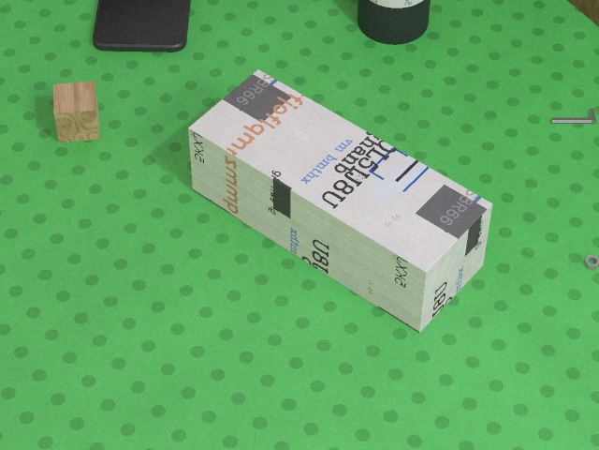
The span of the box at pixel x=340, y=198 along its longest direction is 22 centimetres.
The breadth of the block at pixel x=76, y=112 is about 3 centimetres.
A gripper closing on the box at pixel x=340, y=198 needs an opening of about 10 centimetres.
